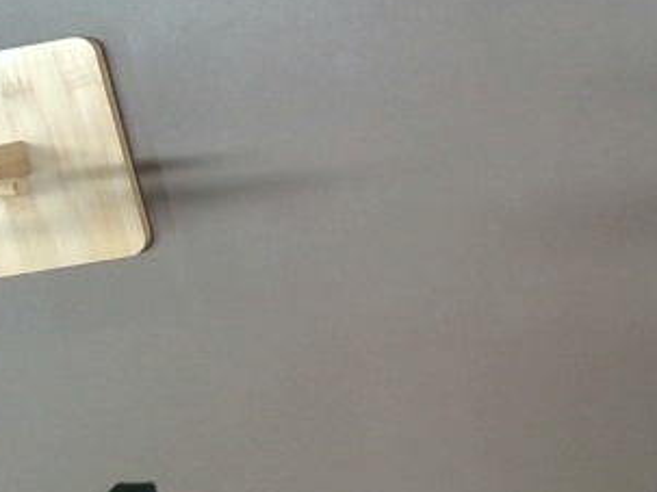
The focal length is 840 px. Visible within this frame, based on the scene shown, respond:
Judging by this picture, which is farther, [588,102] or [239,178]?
[239,178]

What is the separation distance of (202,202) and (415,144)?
0.163 metres

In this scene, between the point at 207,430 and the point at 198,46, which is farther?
the point at 207,430

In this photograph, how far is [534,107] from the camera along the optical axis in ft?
1.915

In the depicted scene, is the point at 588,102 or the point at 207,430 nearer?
the point at 588,102

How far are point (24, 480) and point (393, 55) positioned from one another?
0.455 m

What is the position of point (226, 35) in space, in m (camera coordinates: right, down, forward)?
(-0.070, -0.148, 0.603)

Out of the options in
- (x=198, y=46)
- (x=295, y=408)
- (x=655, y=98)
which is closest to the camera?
(x=655, y=98)

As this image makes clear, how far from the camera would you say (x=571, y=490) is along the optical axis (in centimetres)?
66.3

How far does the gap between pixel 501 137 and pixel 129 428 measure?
373 millimetres

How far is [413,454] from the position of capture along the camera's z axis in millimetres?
674

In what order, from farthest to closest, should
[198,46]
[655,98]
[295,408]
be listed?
[295,408] → [198,46] → [655,98]

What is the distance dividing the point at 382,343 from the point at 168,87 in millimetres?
246

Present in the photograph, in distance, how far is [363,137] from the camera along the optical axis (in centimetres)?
60.8

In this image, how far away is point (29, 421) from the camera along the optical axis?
71.2 centimetres

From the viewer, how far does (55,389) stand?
0.700m

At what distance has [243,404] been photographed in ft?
2.236

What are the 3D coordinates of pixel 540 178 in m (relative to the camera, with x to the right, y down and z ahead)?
(0.155, -0.049, 0.597)

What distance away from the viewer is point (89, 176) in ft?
2.078

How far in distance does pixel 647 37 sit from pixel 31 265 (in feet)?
1.562

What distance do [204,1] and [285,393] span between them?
0.300 m

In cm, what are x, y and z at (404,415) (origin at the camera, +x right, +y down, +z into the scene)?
(6.1, 13.3, 66.5)

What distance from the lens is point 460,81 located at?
58.6cm
